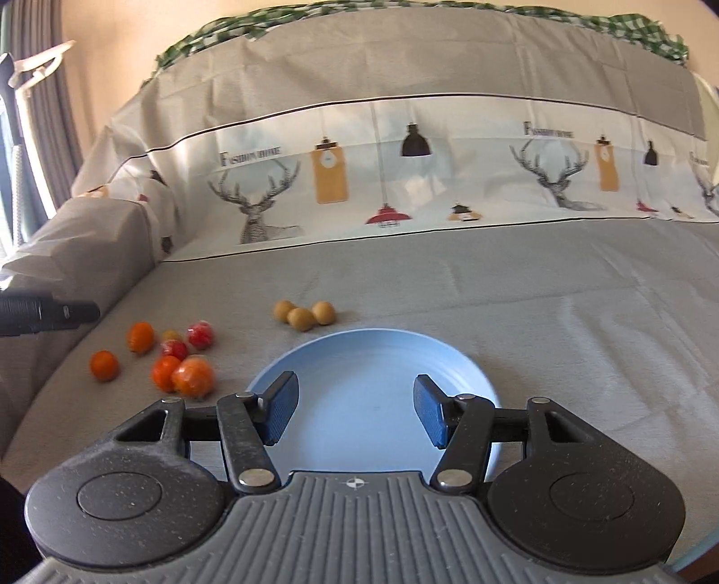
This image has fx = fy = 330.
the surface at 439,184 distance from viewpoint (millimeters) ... 605
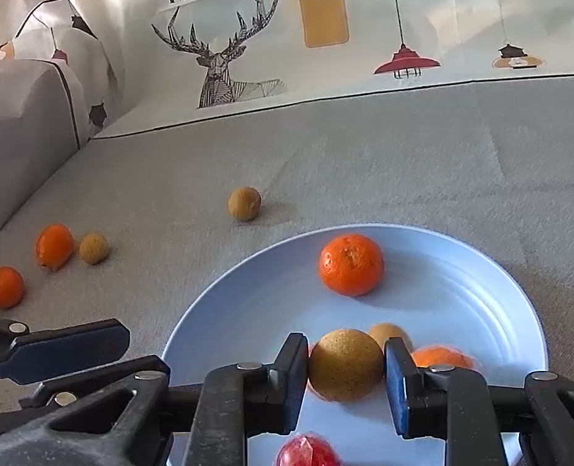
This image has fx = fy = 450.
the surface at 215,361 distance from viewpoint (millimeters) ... 259
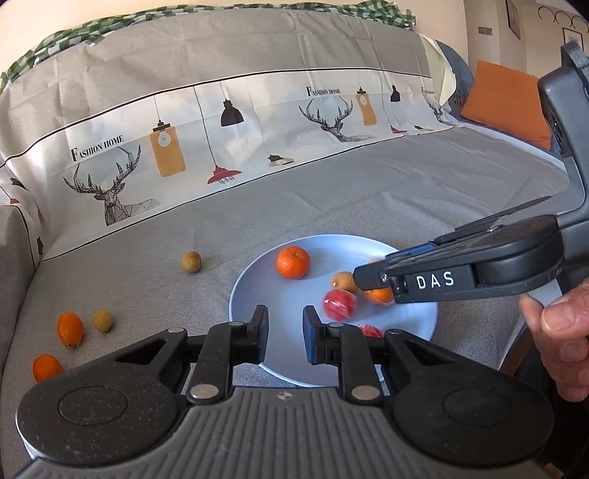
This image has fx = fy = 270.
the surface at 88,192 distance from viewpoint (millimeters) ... 482
